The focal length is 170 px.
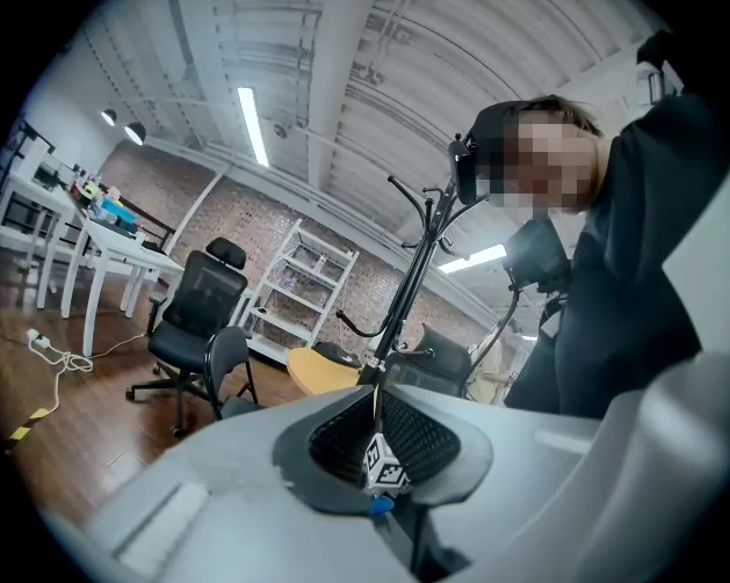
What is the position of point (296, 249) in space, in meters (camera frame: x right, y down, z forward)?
(-1.156, -0.707, 2.812)

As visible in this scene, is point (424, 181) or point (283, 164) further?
point (283, 164)

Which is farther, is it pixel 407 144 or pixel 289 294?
pixel 289 294

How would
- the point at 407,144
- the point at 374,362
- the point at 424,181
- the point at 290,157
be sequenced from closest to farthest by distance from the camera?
the point at 374,362
the point at 407,144
the point at 424,181
the point at 290,157

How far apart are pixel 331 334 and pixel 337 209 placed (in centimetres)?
210.3

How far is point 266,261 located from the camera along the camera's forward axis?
262.6 centimetres

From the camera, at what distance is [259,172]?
2.442m

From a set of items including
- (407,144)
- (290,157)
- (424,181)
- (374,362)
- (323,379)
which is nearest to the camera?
(374,362)

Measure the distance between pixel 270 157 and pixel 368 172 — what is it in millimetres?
1838

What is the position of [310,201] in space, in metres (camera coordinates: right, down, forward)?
(-0.978, -1.620, 2.864)

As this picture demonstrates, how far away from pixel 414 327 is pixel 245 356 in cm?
293.4

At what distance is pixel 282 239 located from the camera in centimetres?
273.0

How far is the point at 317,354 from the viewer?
1141mm

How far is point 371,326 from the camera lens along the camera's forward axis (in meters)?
3.003

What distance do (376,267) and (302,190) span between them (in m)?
1.833

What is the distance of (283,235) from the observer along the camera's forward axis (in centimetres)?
274.2

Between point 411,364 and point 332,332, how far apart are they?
2.486m

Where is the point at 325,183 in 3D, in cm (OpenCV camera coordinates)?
(-66.5, -180.5, 262.9)

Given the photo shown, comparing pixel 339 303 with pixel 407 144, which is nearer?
pixel 407 144

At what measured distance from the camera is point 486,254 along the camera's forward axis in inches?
66.14

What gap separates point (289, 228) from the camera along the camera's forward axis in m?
2.777

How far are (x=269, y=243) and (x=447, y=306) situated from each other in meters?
3.598

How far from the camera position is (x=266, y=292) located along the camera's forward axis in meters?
2.581
